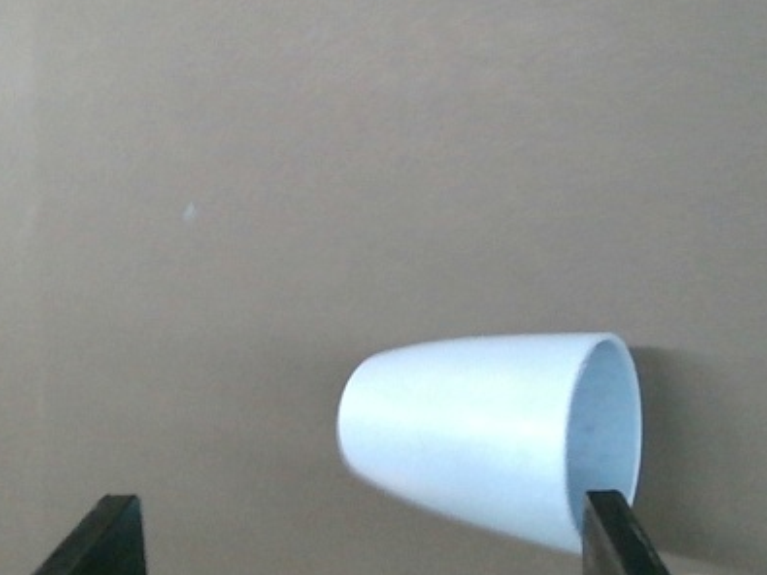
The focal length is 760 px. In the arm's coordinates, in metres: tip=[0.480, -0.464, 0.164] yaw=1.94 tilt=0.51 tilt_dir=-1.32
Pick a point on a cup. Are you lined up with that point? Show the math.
Cup: at (484, 432)
Spot straight below the gripper: (521, 437)
Offset right in the picture ≈ -0.014 m
Offset up in the picture ≈ -0.001 m
Picture right, in the arm's axes = (cos(yaw), sin(yaw)) = (cos(1.94), sin(1.94)) = (-0.361, 0.933)
Picture up, in the arm's axes = (-sin(yaw), cos(yaw)) = (-0.933, -0.361)
Move = offset right * picture right + offset up * picture up = -0.014 * (-0.361, 0.933) + (-0.001) * (-0.933, -0.361) = (0.006, -0.013) m
Target = tip + move = (0.480, -0.464) + (0.006, -0.013) = (0.486, -0.477) m
Length of the move = sqrt(0.006^2 + (-0.013)^2) = 0.014 m
Lined up (within 0.02 m)? 0.014 < 0.02, so yes
